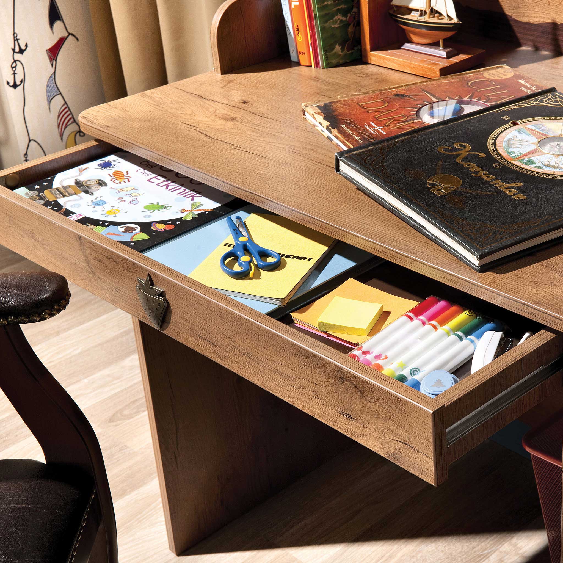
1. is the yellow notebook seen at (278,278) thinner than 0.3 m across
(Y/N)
Y
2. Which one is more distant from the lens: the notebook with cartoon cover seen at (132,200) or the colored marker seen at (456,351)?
That's the notebook with cartoon cover.
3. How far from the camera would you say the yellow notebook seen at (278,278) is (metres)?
1.227 m, roughly.
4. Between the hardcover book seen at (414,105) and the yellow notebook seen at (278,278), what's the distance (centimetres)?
roughly 28.4 cm
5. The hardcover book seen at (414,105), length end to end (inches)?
I'd say 11.2 in.
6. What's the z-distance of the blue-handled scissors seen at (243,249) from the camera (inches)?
Roughly 50.0 in.
